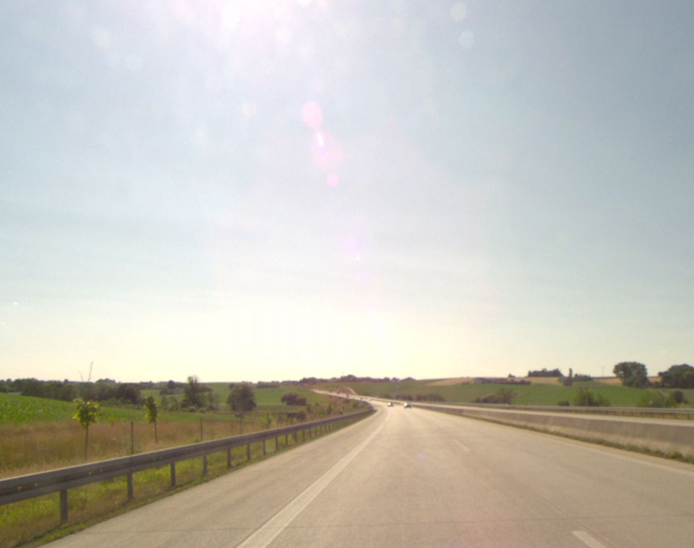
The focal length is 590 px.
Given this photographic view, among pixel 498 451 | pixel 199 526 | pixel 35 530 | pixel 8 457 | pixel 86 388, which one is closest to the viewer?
pixel 199 526

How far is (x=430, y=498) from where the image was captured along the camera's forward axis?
9.41m

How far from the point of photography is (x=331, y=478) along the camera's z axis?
42.2 feet

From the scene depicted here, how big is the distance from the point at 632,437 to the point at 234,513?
12.5 m

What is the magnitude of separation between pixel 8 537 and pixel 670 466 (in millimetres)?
12829

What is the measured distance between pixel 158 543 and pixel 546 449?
1358cm

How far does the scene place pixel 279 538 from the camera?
709cm

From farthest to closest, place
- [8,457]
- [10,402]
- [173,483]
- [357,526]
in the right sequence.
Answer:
[10,402]
[8,457]
[173,483]
[357,526]

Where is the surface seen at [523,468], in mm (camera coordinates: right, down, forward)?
(4197, 4509, 13000)

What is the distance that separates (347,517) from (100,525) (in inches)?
144

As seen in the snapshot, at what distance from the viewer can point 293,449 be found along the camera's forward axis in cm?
2152

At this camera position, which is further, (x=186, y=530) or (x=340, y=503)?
(x=340, y=503)

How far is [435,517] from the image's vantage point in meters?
7.86

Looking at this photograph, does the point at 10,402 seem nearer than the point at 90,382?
No

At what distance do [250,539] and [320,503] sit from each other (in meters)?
2.75

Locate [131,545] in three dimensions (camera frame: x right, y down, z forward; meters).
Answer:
(-2.67, 3.35, 7.08)

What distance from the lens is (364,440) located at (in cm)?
2574

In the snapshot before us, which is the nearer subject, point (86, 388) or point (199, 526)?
point (199, 526)

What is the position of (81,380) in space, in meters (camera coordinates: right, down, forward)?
(-8.41, 3.47, 19.56)

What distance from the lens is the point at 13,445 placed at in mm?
30628

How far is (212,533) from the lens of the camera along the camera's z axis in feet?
24.8

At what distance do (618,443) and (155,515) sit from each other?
13694mm

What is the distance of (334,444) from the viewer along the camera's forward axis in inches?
947
